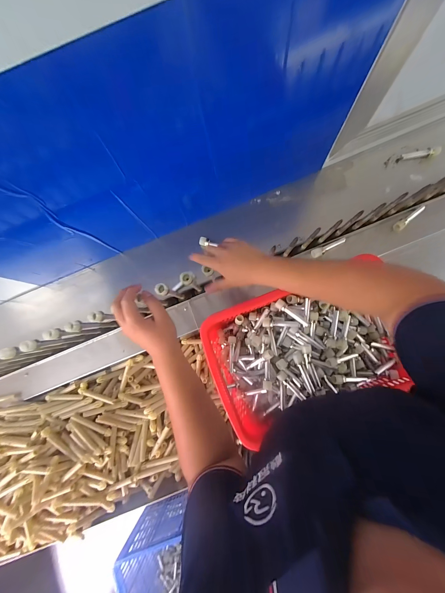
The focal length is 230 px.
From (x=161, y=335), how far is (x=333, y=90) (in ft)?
2.49

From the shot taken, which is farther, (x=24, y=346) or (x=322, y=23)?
(x=322, y=23)

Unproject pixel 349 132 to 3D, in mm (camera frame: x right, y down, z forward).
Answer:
(302, -391, 553)

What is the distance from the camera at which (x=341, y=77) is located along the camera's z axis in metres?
0.59

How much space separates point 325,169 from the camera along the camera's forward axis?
0.66 metres

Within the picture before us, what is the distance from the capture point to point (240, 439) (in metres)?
0.57

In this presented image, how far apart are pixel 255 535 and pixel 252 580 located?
0.099ft

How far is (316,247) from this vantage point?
635mm

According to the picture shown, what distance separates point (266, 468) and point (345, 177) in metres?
0.71

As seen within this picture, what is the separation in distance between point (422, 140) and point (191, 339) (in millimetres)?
871

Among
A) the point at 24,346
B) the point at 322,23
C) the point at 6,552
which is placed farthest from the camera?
the point at 6,552

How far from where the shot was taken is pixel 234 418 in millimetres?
581

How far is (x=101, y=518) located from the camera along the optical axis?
0.59 metres

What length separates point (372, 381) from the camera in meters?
0.62

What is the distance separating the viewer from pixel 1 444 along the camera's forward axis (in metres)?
0.56

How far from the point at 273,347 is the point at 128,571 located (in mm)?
1143

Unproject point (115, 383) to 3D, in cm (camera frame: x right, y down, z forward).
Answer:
(-30.4, 24.7, 65.8)

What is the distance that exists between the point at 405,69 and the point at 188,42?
0.49 metres

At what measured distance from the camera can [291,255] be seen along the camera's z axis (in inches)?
25.56

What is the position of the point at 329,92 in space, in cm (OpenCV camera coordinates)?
(28.4, -54.2, 61.6)

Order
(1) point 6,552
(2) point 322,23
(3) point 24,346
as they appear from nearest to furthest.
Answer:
(3) point 24,346
(2) point 322,23
(1) point 6,552

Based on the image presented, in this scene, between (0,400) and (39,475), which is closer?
(39,475)

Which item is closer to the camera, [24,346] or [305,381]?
[24,346]
